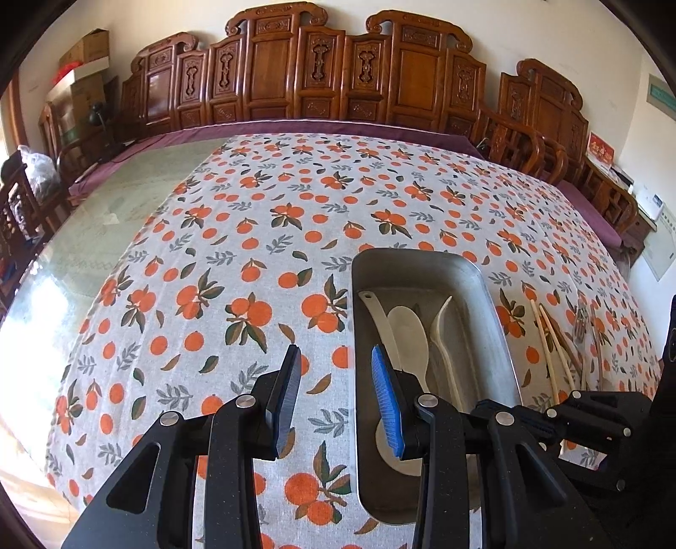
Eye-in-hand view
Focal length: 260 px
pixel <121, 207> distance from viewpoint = 36 cm
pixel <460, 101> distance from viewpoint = 92 cm
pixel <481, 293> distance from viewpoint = 21 cm
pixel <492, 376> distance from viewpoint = 18 cm
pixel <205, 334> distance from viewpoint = 22 cm
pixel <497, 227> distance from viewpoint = 36 cm
